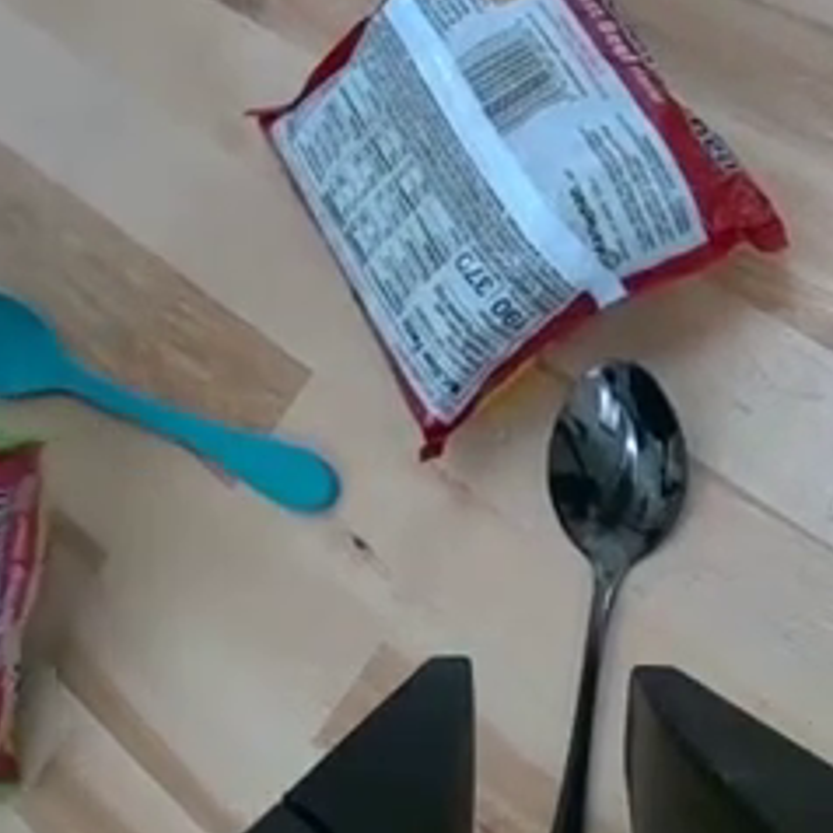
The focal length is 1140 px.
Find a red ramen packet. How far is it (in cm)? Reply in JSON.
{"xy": [523, 190], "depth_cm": 30.2}
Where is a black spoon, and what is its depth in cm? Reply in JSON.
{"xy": [614, 446], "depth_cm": 30.4}
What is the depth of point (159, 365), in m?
0.392
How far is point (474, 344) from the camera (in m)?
0.315
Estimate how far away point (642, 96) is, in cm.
30.8
